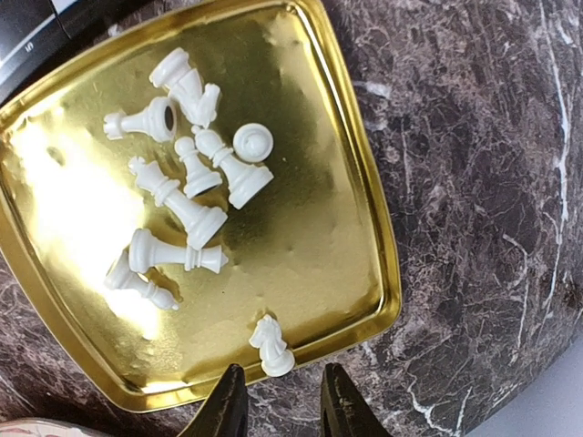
Input: What is the depth value of pixel (186, 219)? Reply in plain English.
Output: Maybe 0.119 metres.
Input: How far from the camera would you say pixel (356, 147) is? Reply in plain English.
Output: 0.133 metres.
Input: Straight-line distance, pixel (281, 204) to pixel (515, 125)? Reply in plain English.
Output: I'd say 0.151 metres.
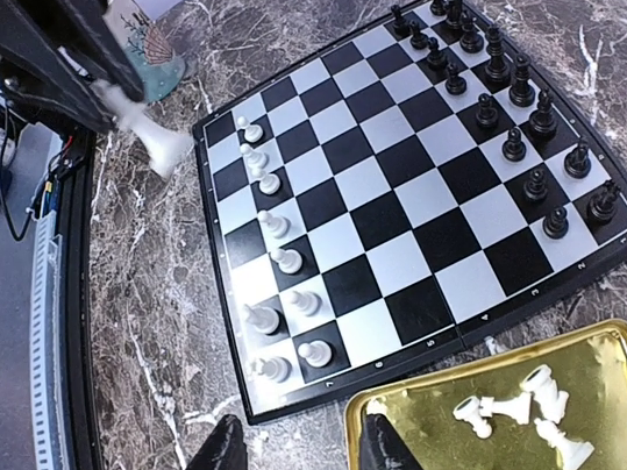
Input: What is the depth value of pixel (596, 370)? Reply in plain English.
Output: Maybe 0.175 metres.
Input: How far from the camera would you say pixel (549, 193) is? Reply in plain English.
Output: 0.210 metres.
Input: Straight-line distance, pixel (73, 341) to pixel (596, 370)? Reply in plain English.
Output: I'd say 0.447 metres.
